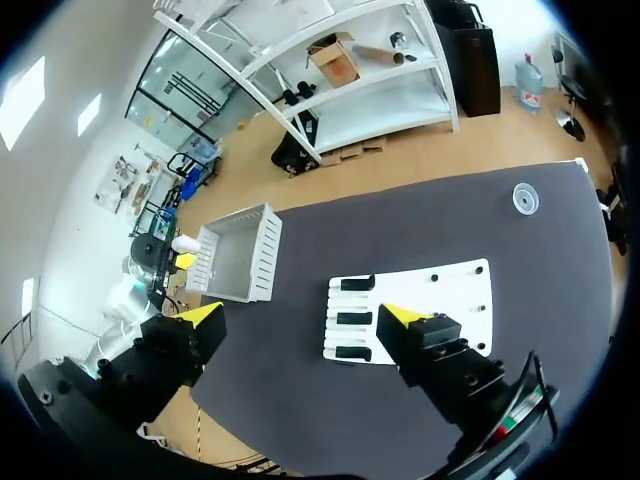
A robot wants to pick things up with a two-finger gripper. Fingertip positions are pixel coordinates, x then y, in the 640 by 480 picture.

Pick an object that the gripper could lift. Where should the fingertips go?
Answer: [[361, 274], [361, 298]]

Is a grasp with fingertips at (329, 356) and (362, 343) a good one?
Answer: No

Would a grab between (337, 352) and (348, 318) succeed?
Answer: No

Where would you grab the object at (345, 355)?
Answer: [[357, 363], [358, 340]]

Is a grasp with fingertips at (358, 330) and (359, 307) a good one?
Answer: Yes

